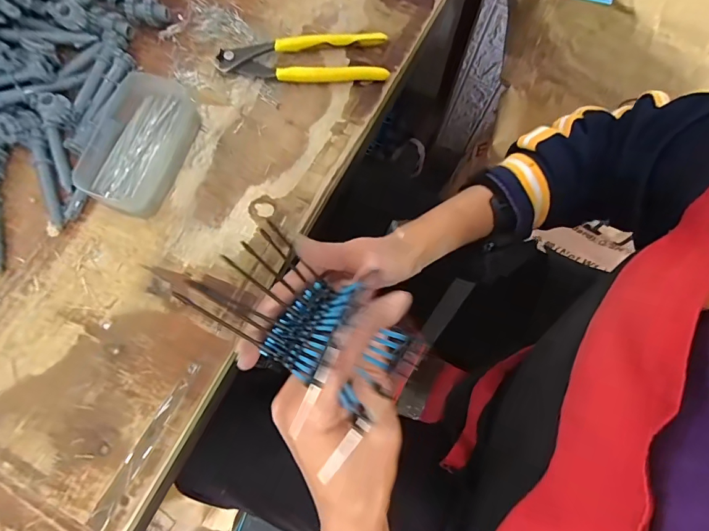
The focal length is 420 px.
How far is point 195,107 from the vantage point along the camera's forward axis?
0.399 metres

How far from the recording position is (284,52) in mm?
414

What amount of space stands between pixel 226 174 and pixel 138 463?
249mm

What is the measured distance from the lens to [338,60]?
0.419 metres

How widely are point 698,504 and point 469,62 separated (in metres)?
0.974

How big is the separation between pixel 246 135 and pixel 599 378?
1.131ft

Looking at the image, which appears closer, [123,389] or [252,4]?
[123,389]

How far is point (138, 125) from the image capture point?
0.382 meters

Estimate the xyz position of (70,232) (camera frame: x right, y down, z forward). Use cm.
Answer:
(-25.0, -2.9, 36.6)

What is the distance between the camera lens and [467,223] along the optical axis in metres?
0.357

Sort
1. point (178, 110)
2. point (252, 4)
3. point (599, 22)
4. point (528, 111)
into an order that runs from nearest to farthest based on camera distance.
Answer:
point (178, 110)
point (252, 4)
point (599, 22)
point (528, 111)

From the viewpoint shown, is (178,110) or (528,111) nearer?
(178,110)

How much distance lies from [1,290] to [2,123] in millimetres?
145

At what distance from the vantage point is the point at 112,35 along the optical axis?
401 millimetres

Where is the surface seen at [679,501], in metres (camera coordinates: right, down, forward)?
(0.138, 0.101, 0.177)

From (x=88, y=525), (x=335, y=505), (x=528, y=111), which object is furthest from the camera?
(x=528, y=111)

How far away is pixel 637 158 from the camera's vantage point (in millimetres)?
327

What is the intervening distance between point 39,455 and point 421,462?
13.33 inches

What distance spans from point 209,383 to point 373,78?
316mm

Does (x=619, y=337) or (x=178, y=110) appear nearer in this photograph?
(x=619, y=337)

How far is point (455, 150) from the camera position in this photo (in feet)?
4.266

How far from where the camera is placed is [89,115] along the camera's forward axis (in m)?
0.390

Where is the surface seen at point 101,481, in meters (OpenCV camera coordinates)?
(-0.190, 0.162, 0.312)
